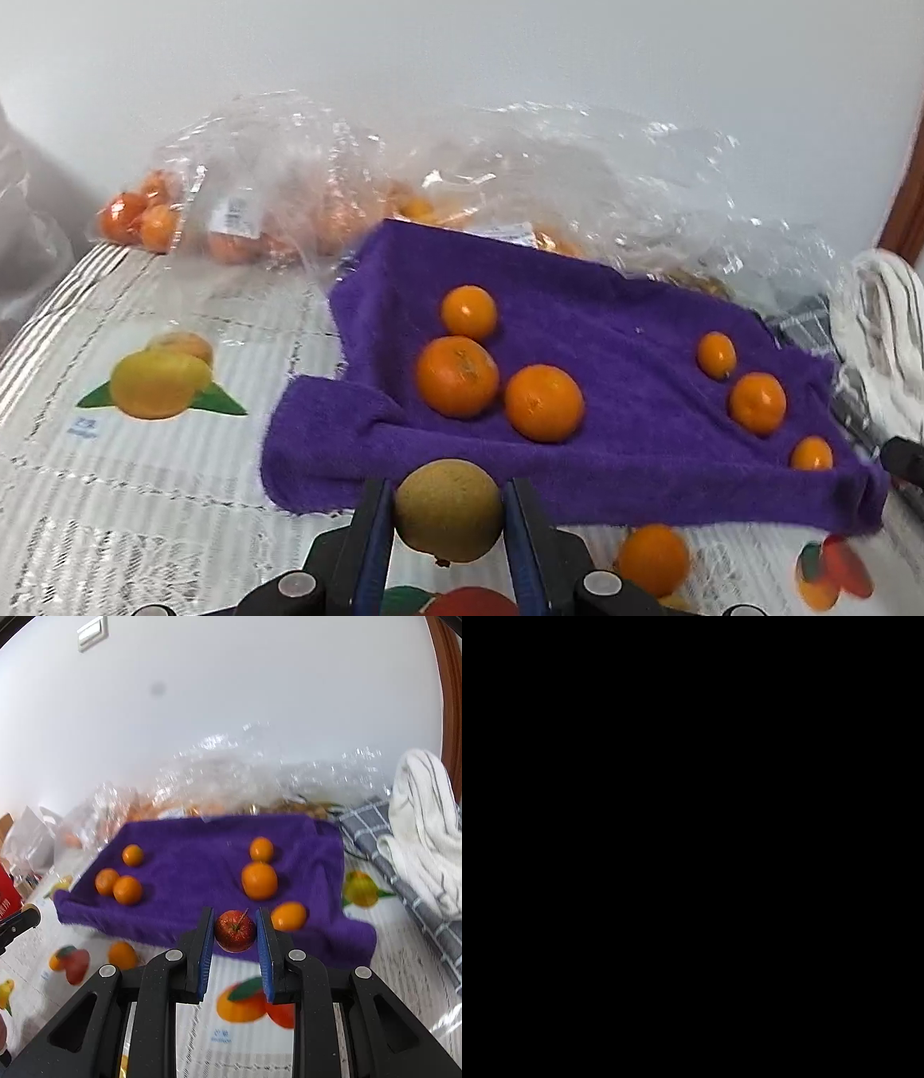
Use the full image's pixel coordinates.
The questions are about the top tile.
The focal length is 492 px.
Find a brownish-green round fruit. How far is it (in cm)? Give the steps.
Location: (448, 509)
Opposite edges: (448, 459), (448, 563)
Span in pixels = 563 − 459 = 104 px
Actual span ≈ 2.5 cm
Depth = focal length × actual span / span in pixels = 492 × 2.5 / 104 = 11.8 cm
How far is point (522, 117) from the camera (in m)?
0.381
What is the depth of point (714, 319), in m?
0.381
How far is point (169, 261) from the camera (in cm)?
29.9
